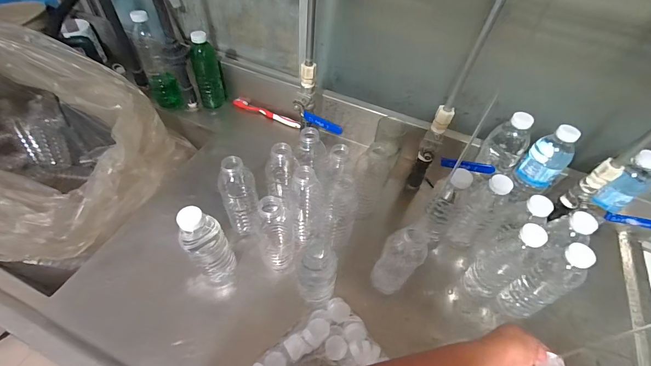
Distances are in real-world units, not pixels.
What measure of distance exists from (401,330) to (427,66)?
51.7 cm

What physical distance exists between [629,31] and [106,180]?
3.295 ft

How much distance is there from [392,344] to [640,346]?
0.39 m

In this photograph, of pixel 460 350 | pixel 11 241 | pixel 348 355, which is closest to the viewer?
pixel 460 350

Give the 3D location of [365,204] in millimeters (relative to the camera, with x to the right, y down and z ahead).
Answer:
(75, 41, 604)

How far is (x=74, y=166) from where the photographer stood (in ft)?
2.74

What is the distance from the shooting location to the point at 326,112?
0.71 metres

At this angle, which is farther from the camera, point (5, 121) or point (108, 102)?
point (5, 121)

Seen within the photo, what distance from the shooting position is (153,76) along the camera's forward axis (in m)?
0.75

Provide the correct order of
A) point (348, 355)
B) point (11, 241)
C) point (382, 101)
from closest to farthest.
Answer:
1. point (348, 355)
2. point (11, 241)
3. point (382, 101)

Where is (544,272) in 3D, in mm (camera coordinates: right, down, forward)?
(313, 127, 461)

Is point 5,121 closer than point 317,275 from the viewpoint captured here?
No

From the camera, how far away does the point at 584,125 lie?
0.61 metres

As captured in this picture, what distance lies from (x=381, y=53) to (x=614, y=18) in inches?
16.65

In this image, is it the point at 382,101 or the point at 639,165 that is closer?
the point at 639,165

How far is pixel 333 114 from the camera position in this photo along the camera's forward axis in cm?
71.5

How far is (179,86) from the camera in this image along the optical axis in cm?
77.4

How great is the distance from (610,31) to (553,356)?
58.4cm

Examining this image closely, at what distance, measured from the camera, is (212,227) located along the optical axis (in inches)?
17.92

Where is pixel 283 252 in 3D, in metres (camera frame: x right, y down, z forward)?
(-0.072, 0.120, 0.554)

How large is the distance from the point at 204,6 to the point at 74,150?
1.683ft

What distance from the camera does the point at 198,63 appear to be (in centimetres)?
72.0

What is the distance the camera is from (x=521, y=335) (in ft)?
1.22
